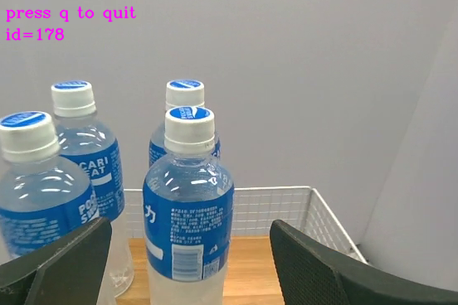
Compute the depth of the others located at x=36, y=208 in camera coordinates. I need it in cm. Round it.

Roughly 18 cm from the viewpoint.

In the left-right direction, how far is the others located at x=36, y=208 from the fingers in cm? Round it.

About 9 cm to the left.

